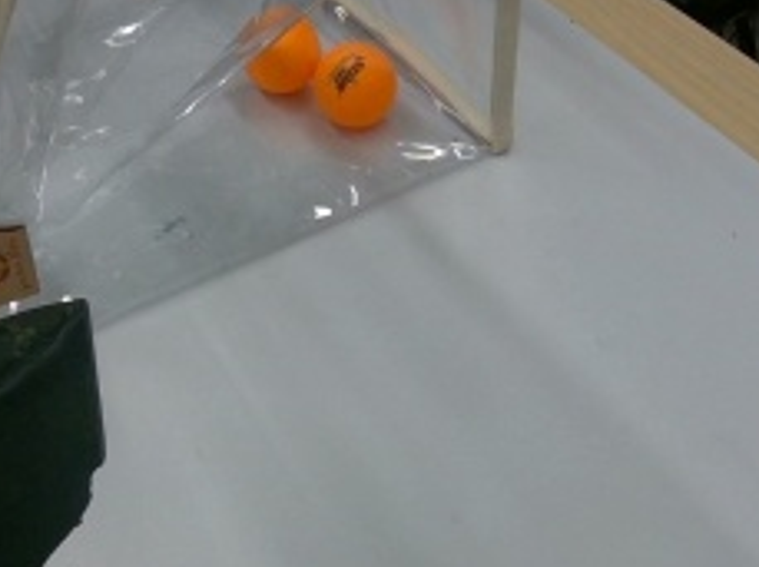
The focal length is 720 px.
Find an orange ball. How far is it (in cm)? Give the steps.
Pixel: (356, 77)
Edge pixels: (313, 86), (396, 86)
Span in the image = 396 - 313 = 83 px
Actual span ≈ 3.9 cm
Depth = focal length * actual span / span in the image = 720 * 3.9 / 83 = 33.8 cm
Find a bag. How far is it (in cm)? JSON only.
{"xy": [61, 14], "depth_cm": 39.0}
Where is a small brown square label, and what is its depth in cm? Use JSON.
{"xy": [1, 240], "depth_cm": 24.7}
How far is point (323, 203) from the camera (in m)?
0.327
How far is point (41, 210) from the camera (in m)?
0.317
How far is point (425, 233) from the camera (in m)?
0.319
